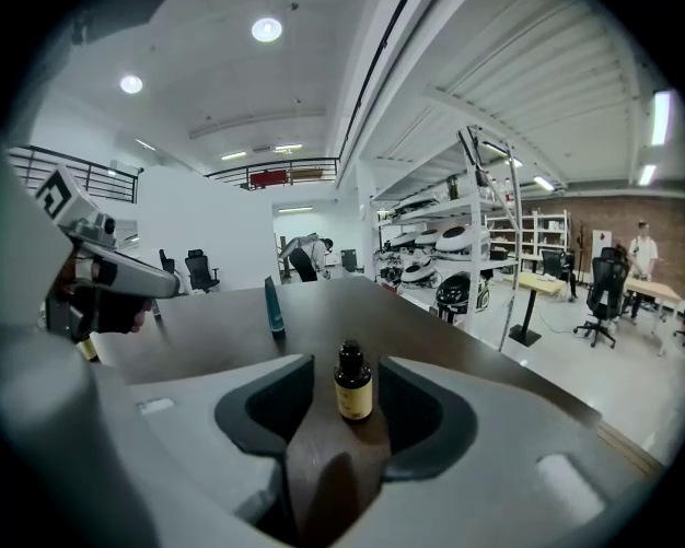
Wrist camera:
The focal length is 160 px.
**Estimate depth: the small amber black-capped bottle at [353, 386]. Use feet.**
0.4ft

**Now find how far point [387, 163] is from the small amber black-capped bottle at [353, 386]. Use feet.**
12.4ft

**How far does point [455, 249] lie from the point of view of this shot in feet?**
3.3ft

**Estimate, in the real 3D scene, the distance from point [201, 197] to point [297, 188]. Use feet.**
8.5ft

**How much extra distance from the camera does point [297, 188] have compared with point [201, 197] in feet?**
5.7ft

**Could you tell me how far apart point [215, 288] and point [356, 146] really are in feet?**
13.3ft

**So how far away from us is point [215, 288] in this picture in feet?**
10.5ft

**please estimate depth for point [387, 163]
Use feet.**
9.7ft

